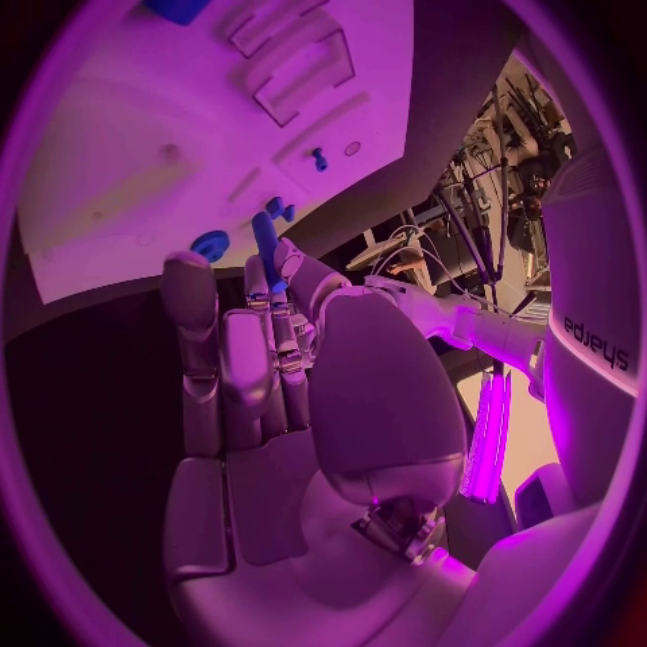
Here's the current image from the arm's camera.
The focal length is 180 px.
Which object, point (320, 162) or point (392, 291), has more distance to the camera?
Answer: Point (392, 291)
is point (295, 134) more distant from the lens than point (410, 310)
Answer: No
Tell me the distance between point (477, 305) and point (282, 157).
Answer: 53.4 cm
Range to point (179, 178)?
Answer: 11.4 cm
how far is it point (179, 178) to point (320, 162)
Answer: 14.2 cm
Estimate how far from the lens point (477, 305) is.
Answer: 38.3 cm
